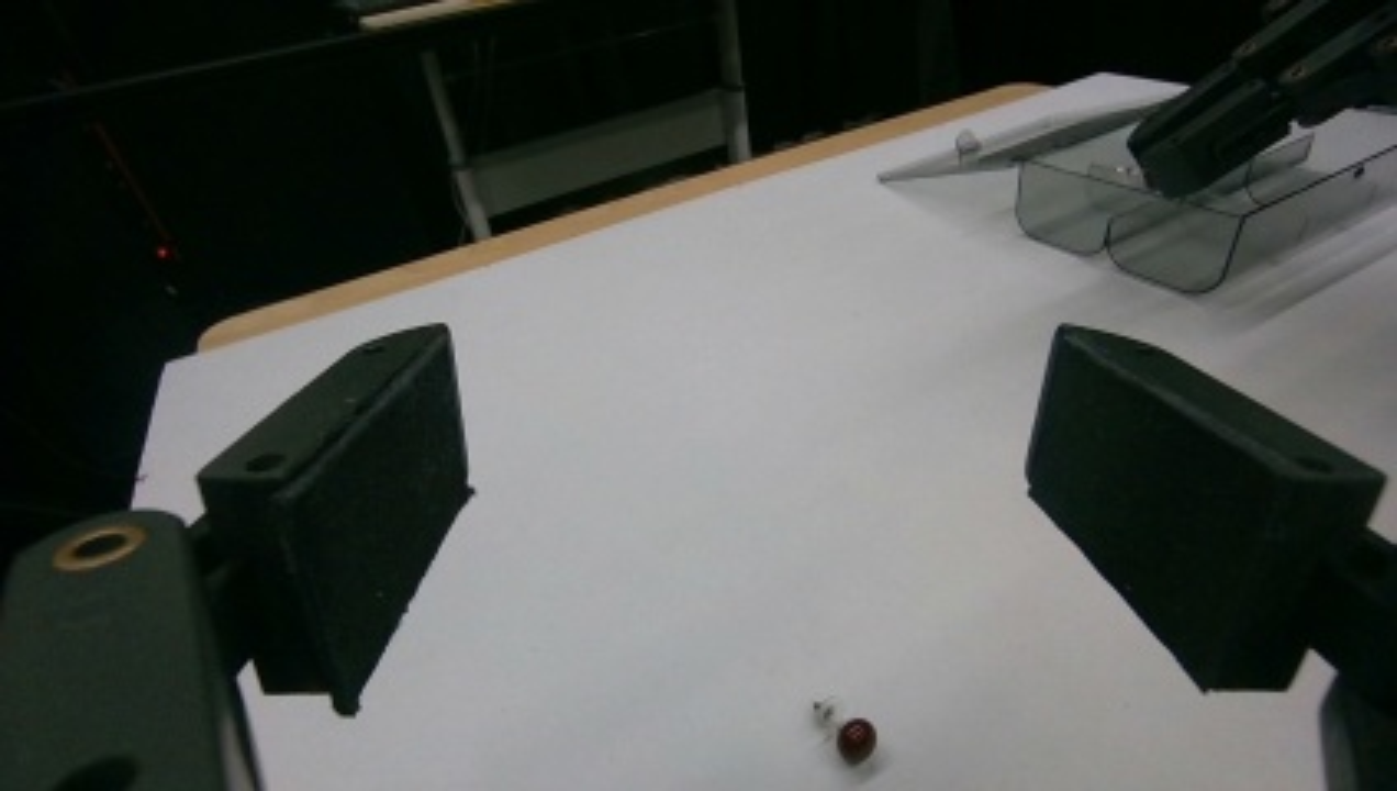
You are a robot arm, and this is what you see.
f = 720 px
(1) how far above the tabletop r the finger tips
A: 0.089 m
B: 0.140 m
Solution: B
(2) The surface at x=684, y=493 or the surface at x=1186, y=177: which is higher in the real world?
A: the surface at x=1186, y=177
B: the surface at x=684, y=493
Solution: A
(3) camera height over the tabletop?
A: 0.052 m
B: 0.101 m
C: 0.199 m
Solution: C
